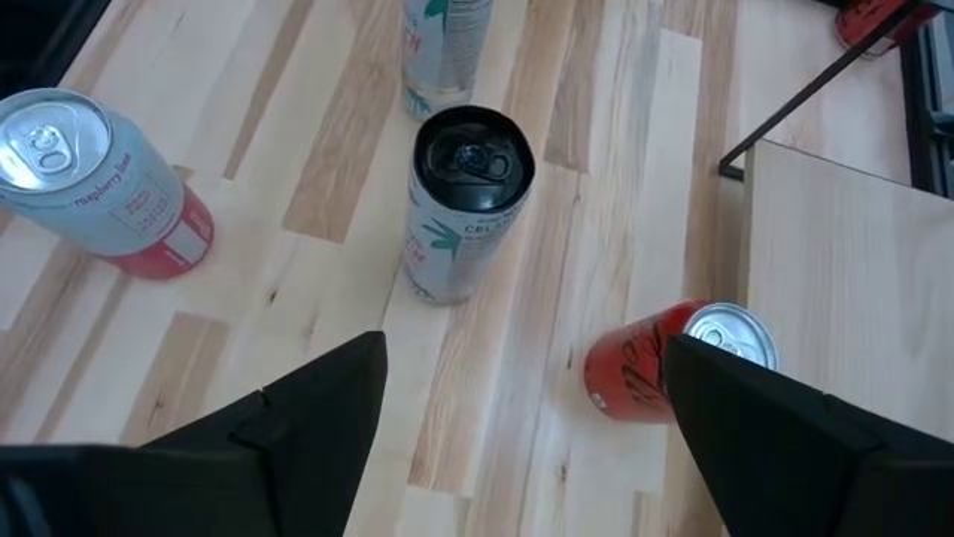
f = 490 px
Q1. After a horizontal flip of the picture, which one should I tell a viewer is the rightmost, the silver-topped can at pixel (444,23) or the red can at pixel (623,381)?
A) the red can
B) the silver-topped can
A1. B

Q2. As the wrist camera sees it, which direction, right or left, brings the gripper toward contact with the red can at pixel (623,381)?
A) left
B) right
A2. B

